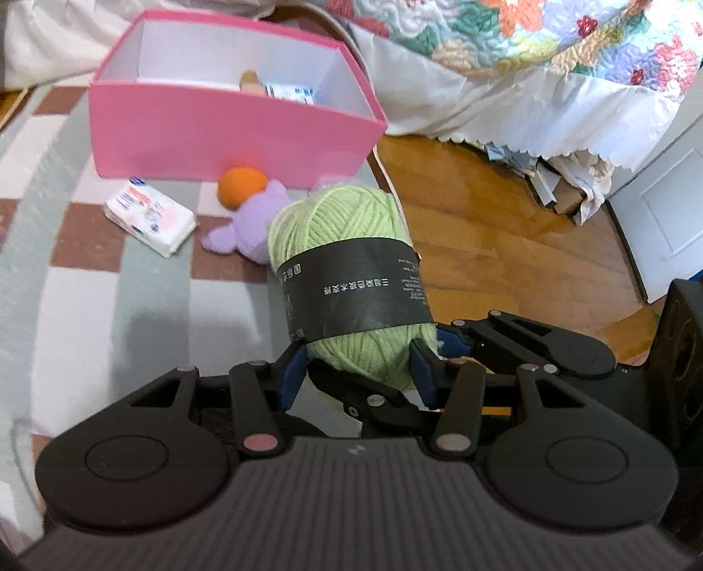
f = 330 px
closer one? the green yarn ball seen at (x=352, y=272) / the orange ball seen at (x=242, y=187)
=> green yarn ball
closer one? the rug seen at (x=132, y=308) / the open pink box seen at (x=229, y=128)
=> rug
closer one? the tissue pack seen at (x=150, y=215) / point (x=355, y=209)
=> point (x=355, y=209)
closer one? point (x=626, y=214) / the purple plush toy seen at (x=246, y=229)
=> purple plush toy seen at (x=246, y=229)
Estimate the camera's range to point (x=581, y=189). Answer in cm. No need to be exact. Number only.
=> 71
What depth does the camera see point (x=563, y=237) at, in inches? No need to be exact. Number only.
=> 29
